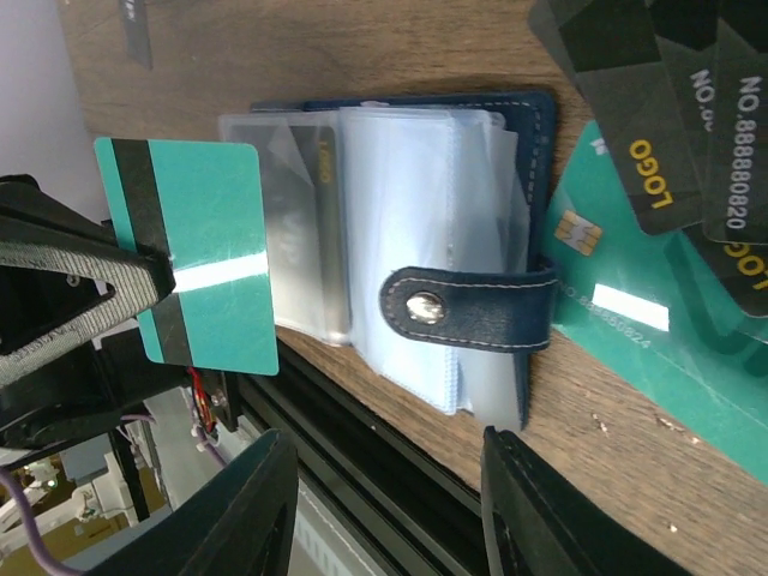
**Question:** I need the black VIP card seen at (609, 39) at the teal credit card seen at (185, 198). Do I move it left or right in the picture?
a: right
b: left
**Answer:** b

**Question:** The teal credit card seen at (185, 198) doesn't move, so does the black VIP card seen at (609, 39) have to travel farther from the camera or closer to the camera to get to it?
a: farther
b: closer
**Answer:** a

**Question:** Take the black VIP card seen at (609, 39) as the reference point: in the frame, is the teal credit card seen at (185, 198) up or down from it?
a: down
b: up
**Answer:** a

